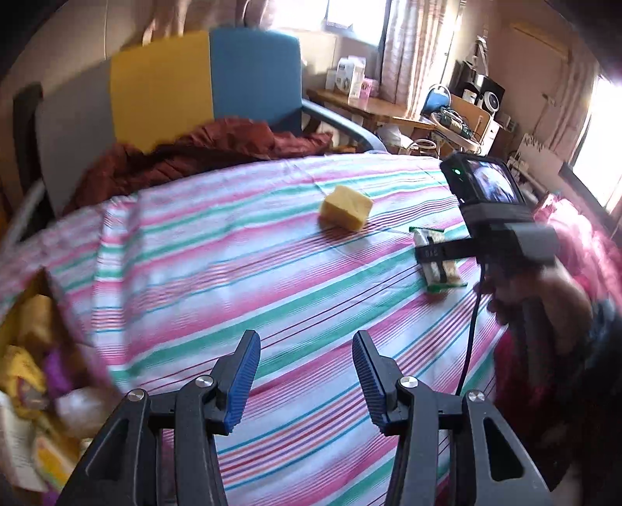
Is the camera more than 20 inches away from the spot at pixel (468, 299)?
No.
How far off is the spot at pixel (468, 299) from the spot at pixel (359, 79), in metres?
Around 1.196 metres.
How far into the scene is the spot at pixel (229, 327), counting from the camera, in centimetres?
Around 20.9 centimetres.
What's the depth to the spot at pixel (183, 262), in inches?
Around 9.7 inches.
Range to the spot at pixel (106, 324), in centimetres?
Around 18.5 centimetres.
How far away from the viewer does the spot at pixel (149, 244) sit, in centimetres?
Around 25.7 centimetres.
